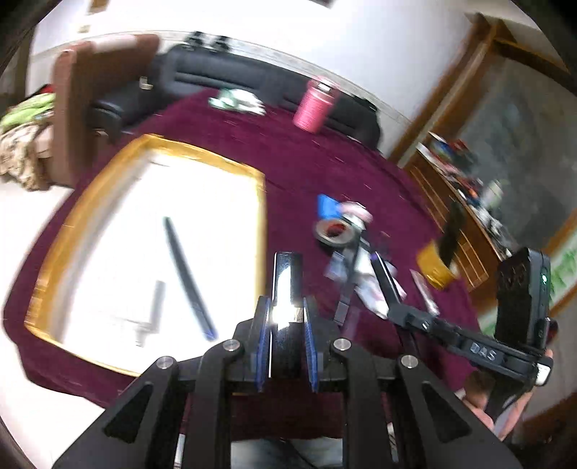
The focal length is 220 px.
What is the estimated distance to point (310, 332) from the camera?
0.287ft

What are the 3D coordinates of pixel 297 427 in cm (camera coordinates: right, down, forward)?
(1.0, 16.6, 15.0)

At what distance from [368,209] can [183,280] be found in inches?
15.92

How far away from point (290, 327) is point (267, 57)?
5.984 ft

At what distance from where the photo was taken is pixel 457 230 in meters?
0.398

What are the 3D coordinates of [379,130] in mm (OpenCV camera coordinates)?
(764, -916, 1536)

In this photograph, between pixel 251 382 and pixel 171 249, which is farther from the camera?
pixel 171 249

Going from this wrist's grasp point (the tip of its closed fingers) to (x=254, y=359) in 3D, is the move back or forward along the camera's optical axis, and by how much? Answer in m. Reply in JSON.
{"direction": "back", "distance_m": 0.059}

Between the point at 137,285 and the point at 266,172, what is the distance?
11.65 inches

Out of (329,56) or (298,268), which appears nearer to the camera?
(298,268)

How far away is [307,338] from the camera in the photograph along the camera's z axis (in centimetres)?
9.1

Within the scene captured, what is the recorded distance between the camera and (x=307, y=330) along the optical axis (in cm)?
9.4

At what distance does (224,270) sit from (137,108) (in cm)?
131.4

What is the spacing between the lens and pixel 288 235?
307 millimetres

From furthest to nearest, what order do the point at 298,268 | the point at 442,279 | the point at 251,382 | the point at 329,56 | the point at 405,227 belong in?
the point at 329,56 → the point at 405,227 → the point at 442,279 → the point at 298,268 → the point at 251,382

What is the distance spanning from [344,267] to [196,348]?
21.8 cm

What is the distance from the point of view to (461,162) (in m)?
1.096

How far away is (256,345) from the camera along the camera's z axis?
0.078 m

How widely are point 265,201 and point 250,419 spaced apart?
286 millimetres

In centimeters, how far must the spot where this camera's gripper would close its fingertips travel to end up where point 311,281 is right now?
14.5

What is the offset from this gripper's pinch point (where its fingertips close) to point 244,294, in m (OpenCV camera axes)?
(-0.041, 0.016, 0.084)

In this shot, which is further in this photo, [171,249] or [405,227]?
[405,227]

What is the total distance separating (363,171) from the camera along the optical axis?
61.0 cm

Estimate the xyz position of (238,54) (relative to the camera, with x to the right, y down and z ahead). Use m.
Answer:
(-0.357, -1.400, 1.179)

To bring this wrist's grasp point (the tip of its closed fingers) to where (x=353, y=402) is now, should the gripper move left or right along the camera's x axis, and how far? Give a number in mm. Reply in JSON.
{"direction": "right", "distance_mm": 19}

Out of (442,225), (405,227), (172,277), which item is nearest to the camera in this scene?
(172,277)

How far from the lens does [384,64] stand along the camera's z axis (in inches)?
48.56
